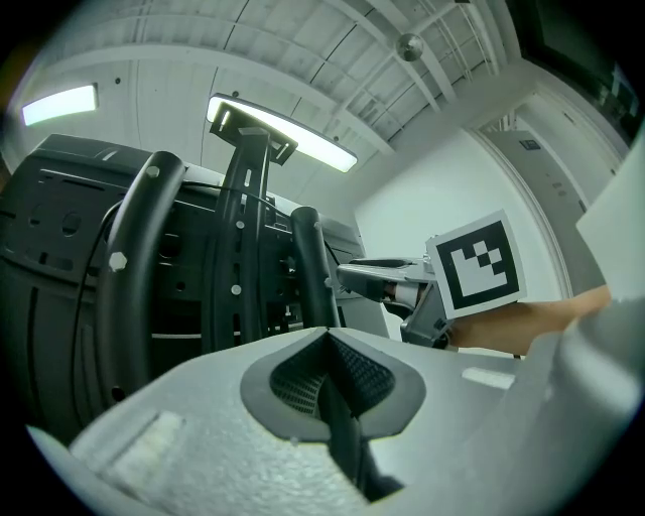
the spot at column 231, row 178 camera range: 20 cm
line length the spot at column 349, row 187 to the spot at column 377, row 366: 202 cm
estimated 3D distance, the spot at column 365, row 197 to the spot at column 419, row 272: 169 cm
depth order the spot at column 349, row 187 vs the spot at column 453, row 284 - farther: the spot at column 349, row 187
closer: the spot at column 214, row 272 or the spot at column 377, row 366: the spot at column 377, row 366
the spot at column 419, row 272 distance from lens: 12 cm
real distance the spot at column 231, row 178 to the spot at column 214, row 272: 15 cm
the spot at column 365, row 197 range from camera: 162 cm
